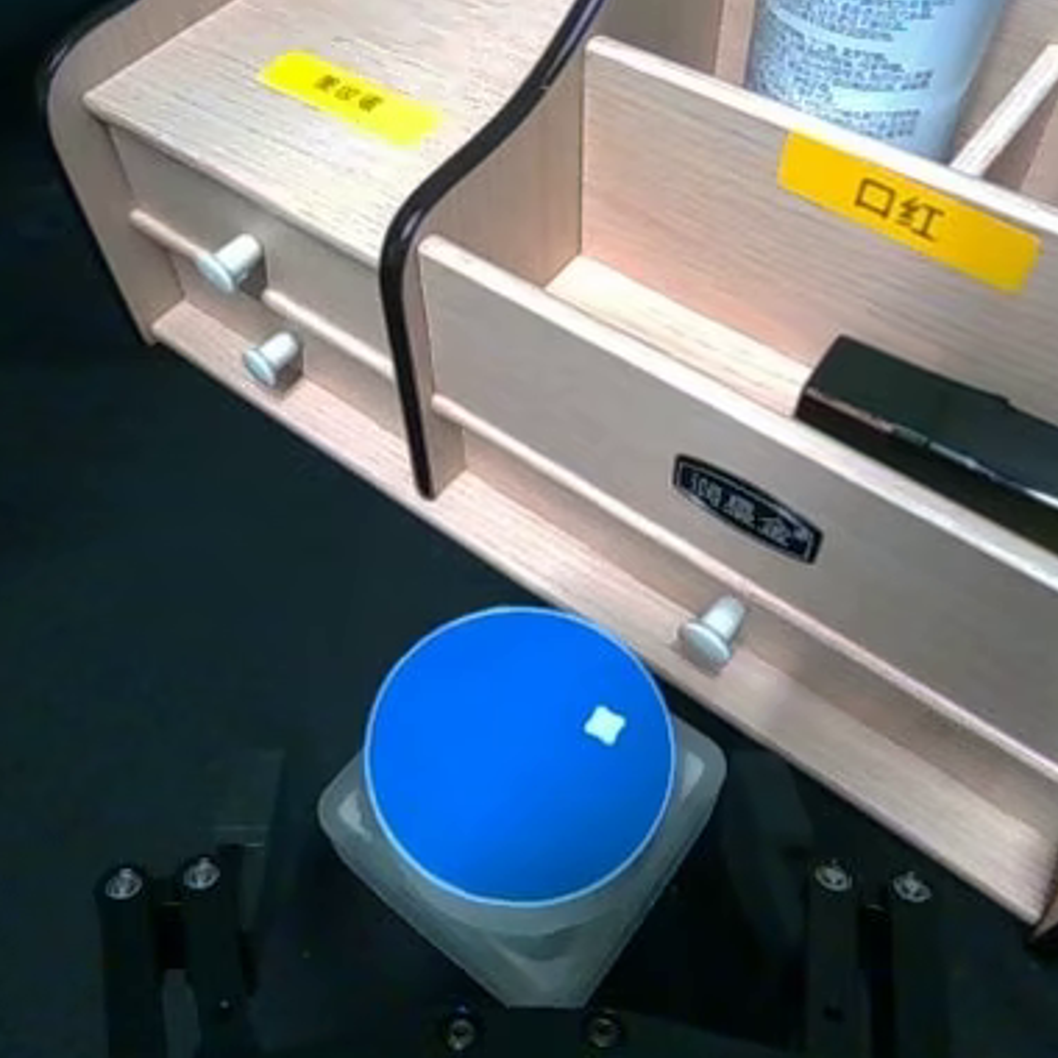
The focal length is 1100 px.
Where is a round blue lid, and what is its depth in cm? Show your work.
Pixel: (516, 733)
Edges: (366, 755), (675, 755)
Apparent size = 675 - 366 = 309 px
Actual size ≈ 5.3 cm
Depth = focal length · actual size / apparent size = 1100 · 5.3 / 309 = 18.9 cm
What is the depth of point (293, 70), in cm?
27.0
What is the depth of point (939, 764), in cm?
22.6
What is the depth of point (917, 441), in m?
0.211
